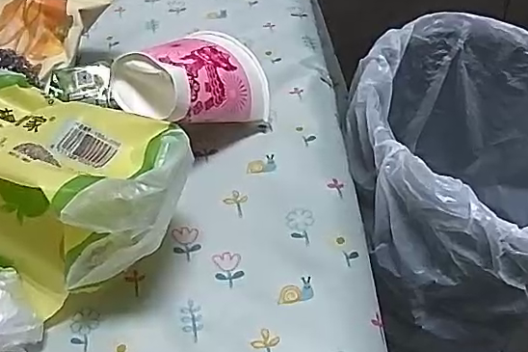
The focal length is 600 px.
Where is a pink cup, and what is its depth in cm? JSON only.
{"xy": [198, 79], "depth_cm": 33.8}
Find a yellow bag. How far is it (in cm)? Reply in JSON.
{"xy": [65, 197], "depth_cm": 23.9}
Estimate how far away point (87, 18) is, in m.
0.392
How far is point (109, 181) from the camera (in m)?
0.249
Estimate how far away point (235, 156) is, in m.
0.383
